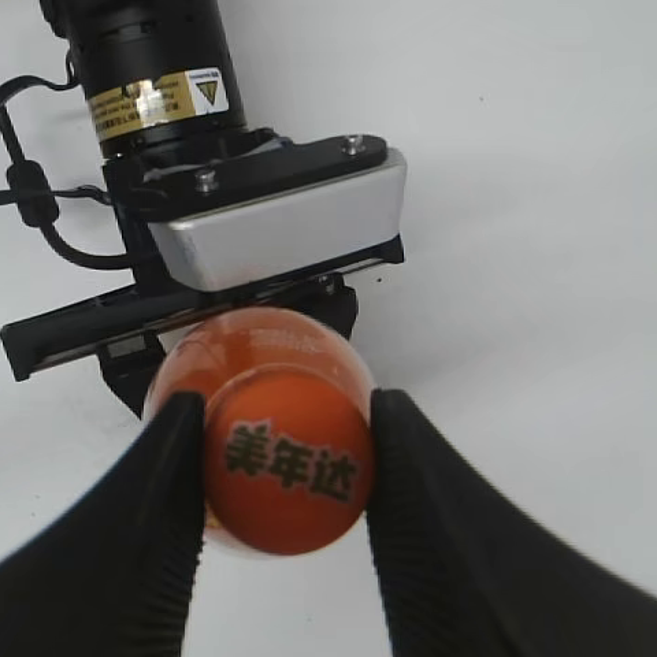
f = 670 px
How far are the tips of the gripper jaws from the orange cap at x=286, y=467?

1.6 centimeters.

